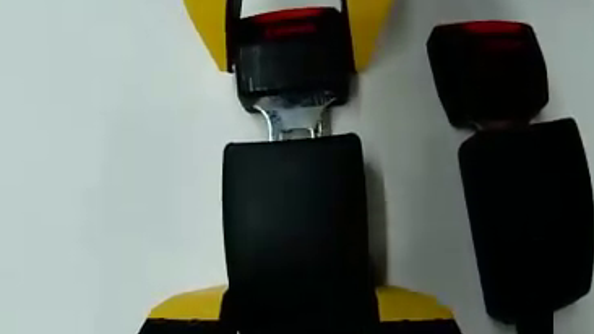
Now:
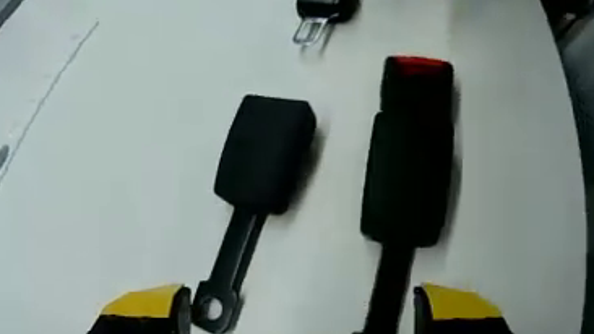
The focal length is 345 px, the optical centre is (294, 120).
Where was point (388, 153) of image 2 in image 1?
[521, 196]
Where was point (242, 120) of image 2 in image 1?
[247, 206]
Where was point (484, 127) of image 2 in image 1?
[569, 102]
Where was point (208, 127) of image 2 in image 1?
[169, 206]
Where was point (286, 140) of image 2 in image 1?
[346, 222]
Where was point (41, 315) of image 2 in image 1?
out of view
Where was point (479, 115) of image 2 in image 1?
[559, 87]
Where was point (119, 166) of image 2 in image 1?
[57, 296]
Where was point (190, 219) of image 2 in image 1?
out of view
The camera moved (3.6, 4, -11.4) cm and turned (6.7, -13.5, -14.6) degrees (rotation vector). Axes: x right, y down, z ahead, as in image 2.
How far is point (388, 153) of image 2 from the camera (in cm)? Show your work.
In image 1: (521, 196)
Lens distortion: too large to triangulate
Depth: about 18.9 cm
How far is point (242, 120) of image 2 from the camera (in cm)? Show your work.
In image 1: (247, 206)
Lens distortion: small
Without the rotation = (247, 206) rotated by (-6.7, 13.5, 14.6) degrees = (302, 244)
Shift in y = 244 - 120 = 124 px
Pixels from centre = 244 - 120 = 124 px
Depth = (focal length * move down - pixels from centre * move ahead) / shift = (345 * 4 - 124 * (-11.4)) / 124 = (1380 - (-1413.6)) / 124 = 2793.6 / 124 = 22.5 cm
